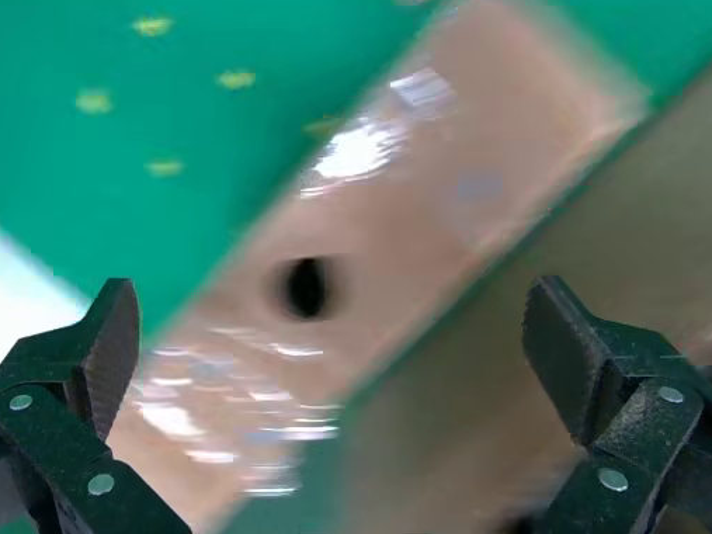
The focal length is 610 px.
The point at (x=202, y=151) is how far from the camera? Round it. Answer: approximately 37 centimetres
what is distance of the point at (x=216, y=221) to the camera
Round it. Answer: approximately 39 centimetres
Find the depth of the point at (x=212, y=3). Round it. Answer: approximately 34 centimetres
